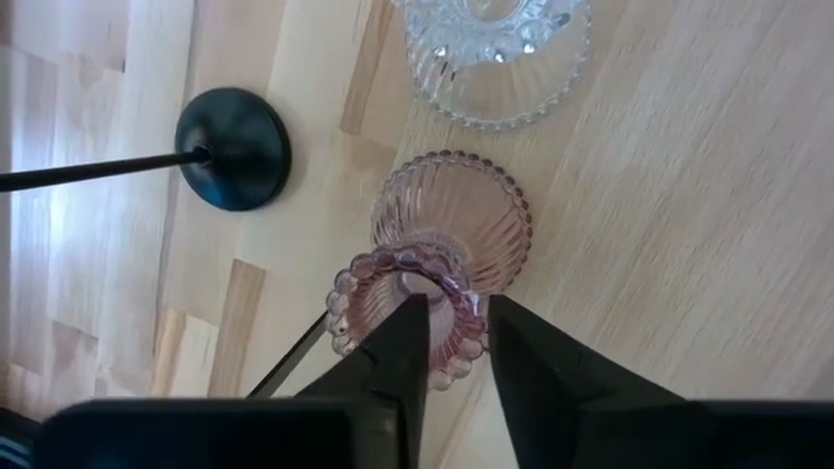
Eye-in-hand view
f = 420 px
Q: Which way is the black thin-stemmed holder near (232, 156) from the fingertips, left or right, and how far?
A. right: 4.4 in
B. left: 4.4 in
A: B
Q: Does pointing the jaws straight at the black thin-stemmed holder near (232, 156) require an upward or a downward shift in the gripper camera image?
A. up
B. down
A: A
